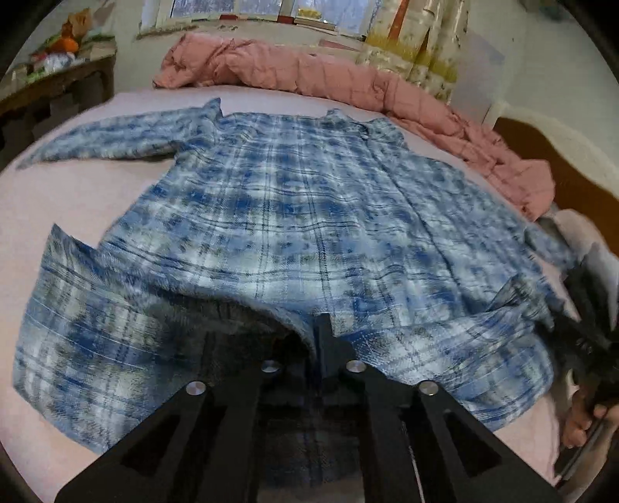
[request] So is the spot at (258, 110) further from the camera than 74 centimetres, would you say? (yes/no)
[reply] No
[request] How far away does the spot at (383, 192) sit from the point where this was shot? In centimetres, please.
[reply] 27.7 centimetres or so.
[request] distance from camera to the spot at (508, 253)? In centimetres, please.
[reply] The spot at (508, 253) sits about 27.8 centimetres away.
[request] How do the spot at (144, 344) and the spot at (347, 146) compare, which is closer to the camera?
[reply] The spot at (144, 344) sits closer.
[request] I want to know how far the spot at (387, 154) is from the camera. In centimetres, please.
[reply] 41.5 centimetres.
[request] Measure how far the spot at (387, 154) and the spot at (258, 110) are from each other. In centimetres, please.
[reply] roughly 29.6 centimetres
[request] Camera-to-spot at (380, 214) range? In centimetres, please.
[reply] Somewhere near 23.1 centimetres.
